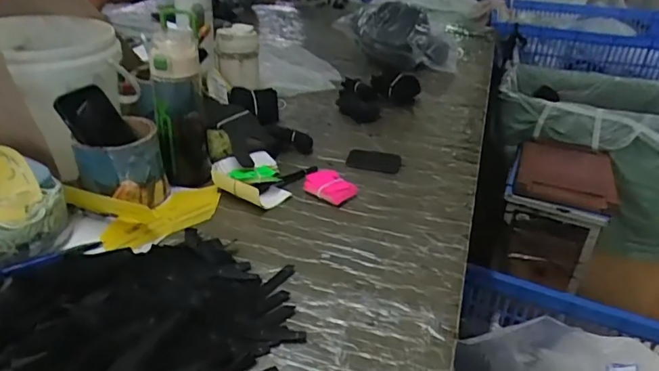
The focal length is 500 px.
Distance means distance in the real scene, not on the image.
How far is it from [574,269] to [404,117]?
60.5 cm

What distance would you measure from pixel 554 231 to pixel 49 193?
107.5 cm

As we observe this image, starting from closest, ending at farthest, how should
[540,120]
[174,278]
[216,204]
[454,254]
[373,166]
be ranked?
1. [174,278]
2. [454,254]
3. [216,204]
4. [373,166]
5. [540,120]

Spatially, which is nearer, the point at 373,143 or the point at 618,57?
the point at 373,143

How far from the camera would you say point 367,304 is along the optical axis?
54.3 cm

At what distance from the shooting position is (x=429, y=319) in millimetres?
525

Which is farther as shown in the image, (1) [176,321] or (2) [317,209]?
(2) [317,209]

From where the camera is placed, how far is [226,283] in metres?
0.554

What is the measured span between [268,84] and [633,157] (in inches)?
40.19

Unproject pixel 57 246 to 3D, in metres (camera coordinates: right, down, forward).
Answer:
(-0.319, 0.072, 0.587)

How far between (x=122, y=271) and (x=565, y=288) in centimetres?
109.2

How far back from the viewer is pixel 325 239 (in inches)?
25.20

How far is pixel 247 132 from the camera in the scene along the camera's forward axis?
778 millimetres

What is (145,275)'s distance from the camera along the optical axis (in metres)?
0.534

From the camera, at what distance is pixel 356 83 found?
1.076m

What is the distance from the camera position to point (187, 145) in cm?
72.8

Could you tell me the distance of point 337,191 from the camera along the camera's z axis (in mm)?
725

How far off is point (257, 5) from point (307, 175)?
43.10 inches

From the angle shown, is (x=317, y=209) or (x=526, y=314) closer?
(x=317, y=209)

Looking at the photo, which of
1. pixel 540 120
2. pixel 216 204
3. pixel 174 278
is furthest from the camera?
pixel 540 120

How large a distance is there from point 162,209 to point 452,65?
86.7 cm

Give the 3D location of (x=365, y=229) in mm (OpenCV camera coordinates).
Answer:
(48, 59, 664)

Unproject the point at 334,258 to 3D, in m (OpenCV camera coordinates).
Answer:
(0.006, 0.089, 0.614)
